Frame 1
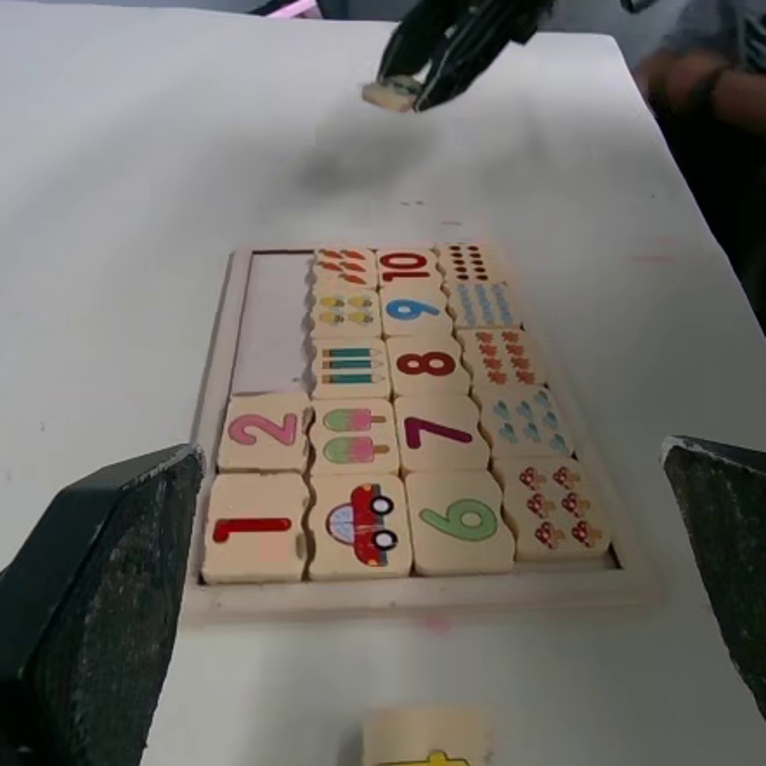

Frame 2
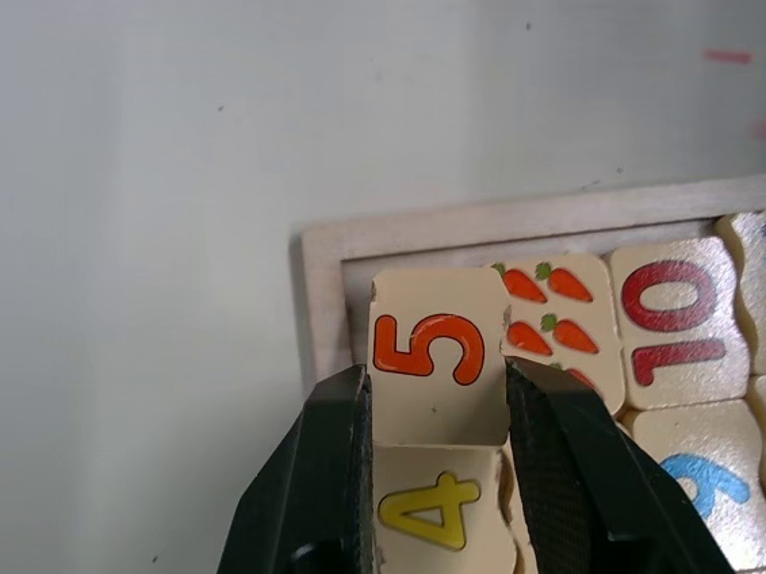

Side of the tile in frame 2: right.
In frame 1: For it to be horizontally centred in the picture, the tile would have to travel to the right.
